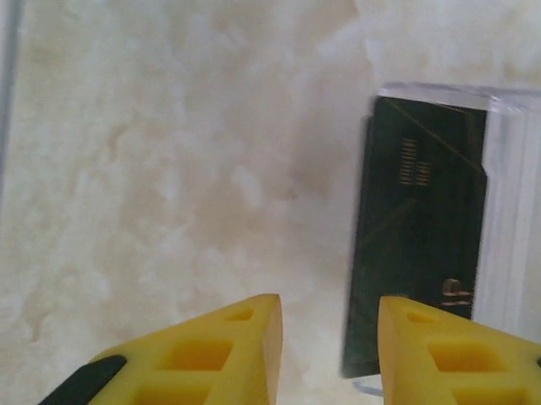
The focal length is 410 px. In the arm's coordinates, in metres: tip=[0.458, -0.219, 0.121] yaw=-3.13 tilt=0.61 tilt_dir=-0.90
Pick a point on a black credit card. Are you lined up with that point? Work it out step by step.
Black credit card: pixel (417, 247)
Where the gripper would land if it went straight down: (377, 277)
Error right in the image ≈ 0.011 m
Error up in the image ≈ 0.009 m
Image right, in the arm's axes = (cos(yaw), sin(yaw)) = (cos(-3.13), sin(-3.13)) = (-1.000, -0.012)
Image up, in the arm's axes = (-sin(yaw), cos(yaw)) = (0.012, -1.000)
Move = error right · image right + error up · image up = 0.011 · (-1.000, -0.012) + 0.009 · (0.012, -1.000) = (-0.011, -0.009) m
New position = tip + move = (0.458, -0.219) + (-0.011, -0.009) = (0.447, -0.228) m
Distance to move = √((-0.011)² + (-0.009)²) = 0.014 m
Lined up (within 0.02 m)? 0.014 < 0.02, so yes
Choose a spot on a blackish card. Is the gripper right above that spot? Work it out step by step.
Blackish card: pixel (422, 226)
Where the gripper would land if it went straight down: (377, 277)
Error right in the image ≈ 0.013 m
Error up in the image ≈ 0.016 m
Image right, in the arm's axes = (cos(yaw), sin(yaw)) = (cos(-3.13), sin(-3.13)) = (-1.000, -0.012)
Image up, in the arm's axes = (-sin(yaw), cos(yaw)) = (0.012, -1.000)
Move = error right · image right + error up · image up = 0.013 · (-1.000, -0.012) + 0.016 · (0.012, -1.000) = (-0.013, -0.016) m
New position = tip + move = (0.458, -0.219) + (-0.013, -0.016) = (0.445, -0.235) m
Distance to move = √((-0.013)² + (-0.016)²) = 0.021 m
Lined up (within 0.02 m)? 0.021 ≥ 0.02, so no
